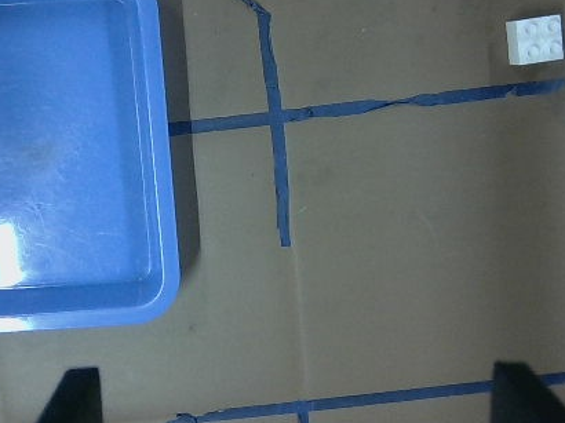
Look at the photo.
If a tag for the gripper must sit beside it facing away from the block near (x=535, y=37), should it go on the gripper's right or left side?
left
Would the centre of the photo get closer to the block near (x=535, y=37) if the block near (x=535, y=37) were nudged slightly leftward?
yes
